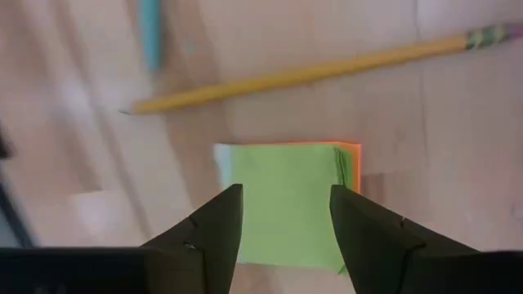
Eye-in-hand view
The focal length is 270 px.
Prompt: How far is the fingertip position from the teal pen?
(1) 1.4 cm (2) 10.4 cm (3) 2.7 cm (4) 5.3 cm
Response: (2)

Prompt: Which side of the fingers is the yellow pencil on, and how far over?
Response: right 1.2 cm

Prompt: Quick one: in the hand's frame, is the yellow pencil up or down from the tool line, and how far?
(1) up 4.5 cm (2) down 4.5 cm
Response: (1)

